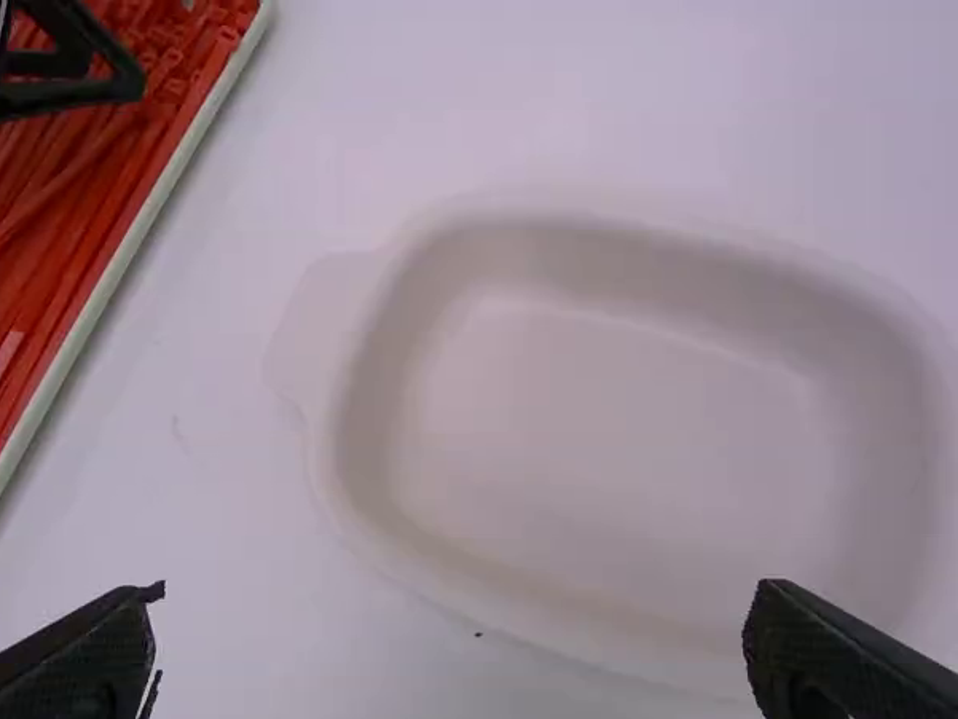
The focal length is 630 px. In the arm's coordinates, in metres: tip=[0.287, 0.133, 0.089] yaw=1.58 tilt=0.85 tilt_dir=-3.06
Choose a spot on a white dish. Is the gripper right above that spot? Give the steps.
White dish: at (584, 423)
Spot straight below the gripper: (483, 634)
Offset right in the picture: about 0.039 m
Offset up in the picture: about 0.075 m
Picture right, in the arm's axes = (cos(yaw), sin(yaw)) = (cos(1.58), sin(1.58)) = (-0.009, 1.000)
Picture up, in the arm's axes = (-sin(yaw), cos(yaw)) = (-1.000, -0.009)
Move = offset right * picture right + offset up * picture up = 0.039 * (-0.009, 1.000) + 0.075 * (-1.000, -0.009) = (-0.075, 0.038) m
New position = tip + move = (0.287, 0.133) + (-0.075, 0.038) = (0.212, 0.171) m
Distance to move = sqrt((-0.075)^2 + 0.038^2) = 0.084 m
Lined up (within 0.02 m)? 0.084 >= 0.02, so no
